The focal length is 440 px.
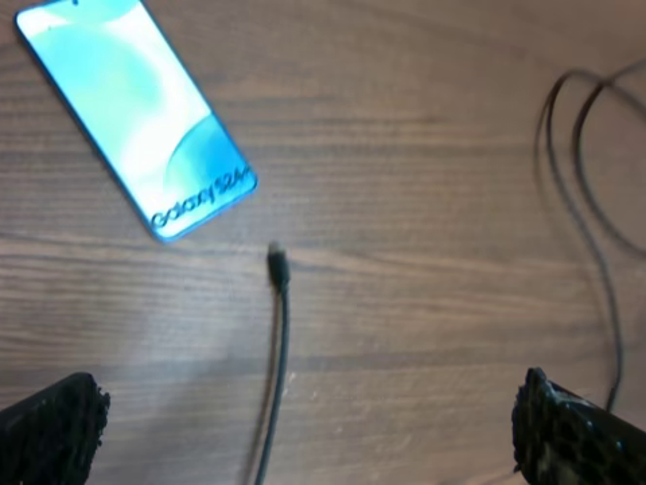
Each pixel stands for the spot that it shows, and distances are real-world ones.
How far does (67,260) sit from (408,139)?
10.23 inches

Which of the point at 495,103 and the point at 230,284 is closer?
the point at 230,284

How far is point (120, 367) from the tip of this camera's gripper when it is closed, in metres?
0.19

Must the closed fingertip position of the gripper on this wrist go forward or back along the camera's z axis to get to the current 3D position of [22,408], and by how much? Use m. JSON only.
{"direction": "back", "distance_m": 0.021}

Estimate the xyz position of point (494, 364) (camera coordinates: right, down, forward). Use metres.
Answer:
(0.138, 0.098, 0.352)

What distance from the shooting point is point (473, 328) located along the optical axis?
0.35 meters

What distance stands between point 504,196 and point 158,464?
33.7cm

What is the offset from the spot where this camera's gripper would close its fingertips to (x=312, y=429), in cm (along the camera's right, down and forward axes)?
(-0.4, 8.7, 18.7)

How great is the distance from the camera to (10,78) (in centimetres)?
24.7

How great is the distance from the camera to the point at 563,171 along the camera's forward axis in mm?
430

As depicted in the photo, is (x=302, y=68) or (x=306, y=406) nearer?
(x=306, y=406)

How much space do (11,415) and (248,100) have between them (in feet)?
0.88

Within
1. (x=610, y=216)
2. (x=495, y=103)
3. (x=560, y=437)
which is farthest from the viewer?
(x=610, y=216)

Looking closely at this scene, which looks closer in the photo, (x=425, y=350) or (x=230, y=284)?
(x=230, y=284)

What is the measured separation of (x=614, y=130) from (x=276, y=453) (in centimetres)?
47.5

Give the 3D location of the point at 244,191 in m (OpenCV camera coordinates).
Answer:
(-0.051, -0.033, 0.282)

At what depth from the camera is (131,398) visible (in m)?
0.24

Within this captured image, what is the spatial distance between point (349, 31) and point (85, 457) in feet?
1.14

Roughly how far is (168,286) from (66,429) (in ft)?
0.61

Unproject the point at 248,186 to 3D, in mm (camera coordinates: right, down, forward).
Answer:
(-49, -36, 284)

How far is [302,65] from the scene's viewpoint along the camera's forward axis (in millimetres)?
329

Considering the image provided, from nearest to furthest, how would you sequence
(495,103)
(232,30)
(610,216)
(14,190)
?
(14,190), (232,30), (495,103), (610,216)

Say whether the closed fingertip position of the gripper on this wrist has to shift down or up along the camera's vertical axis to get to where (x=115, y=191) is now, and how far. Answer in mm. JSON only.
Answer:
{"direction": "up", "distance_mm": 64}

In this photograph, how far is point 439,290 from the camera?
0.34 meters

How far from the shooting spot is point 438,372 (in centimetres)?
33.0

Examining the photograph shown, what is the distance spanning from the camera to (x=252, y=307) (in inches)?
11.06

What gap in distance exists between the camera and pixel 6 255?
9.10 inches
